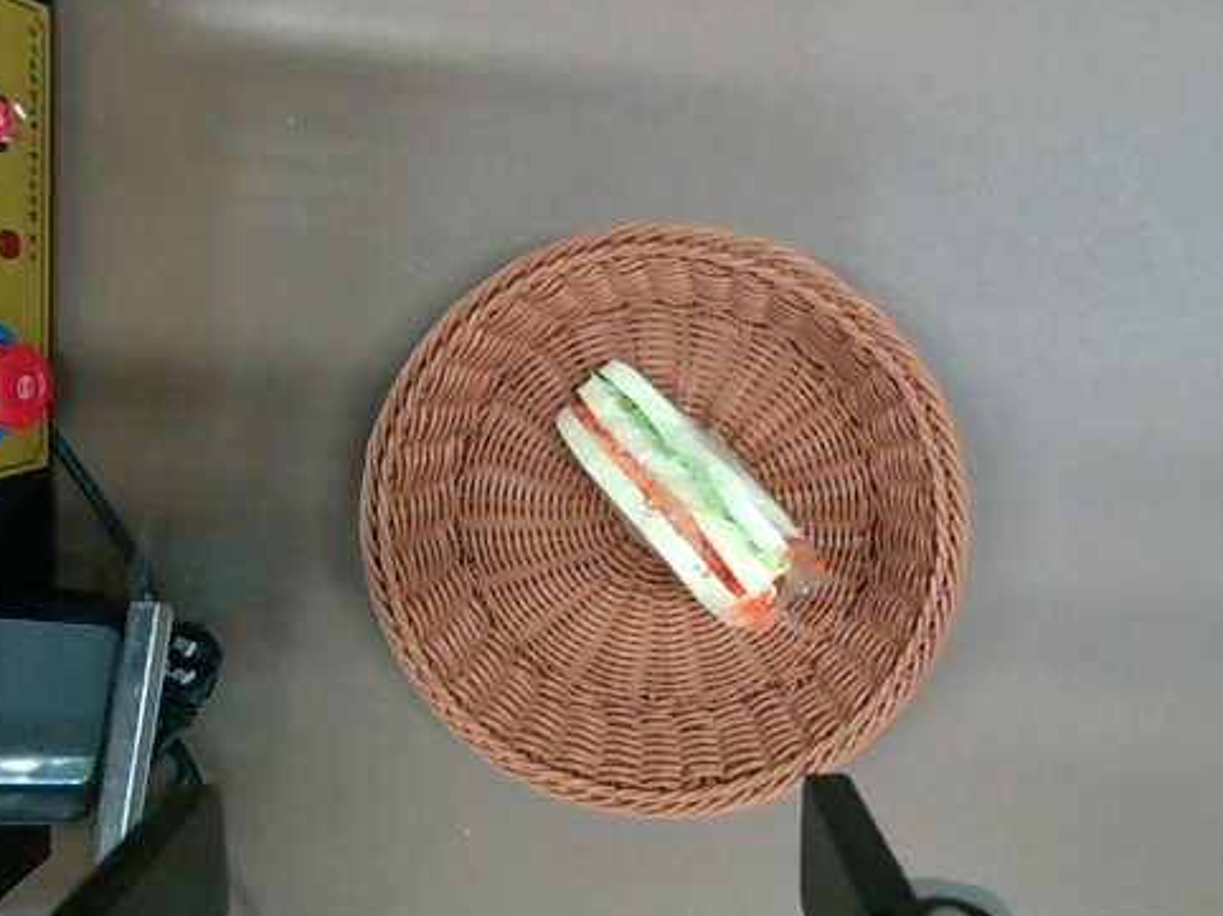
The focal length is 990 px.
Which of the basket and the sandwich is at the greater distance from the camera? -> The basket
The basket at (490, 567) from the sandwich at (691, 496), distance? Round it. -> 0.15 m
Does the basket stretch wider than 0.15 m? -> Yep
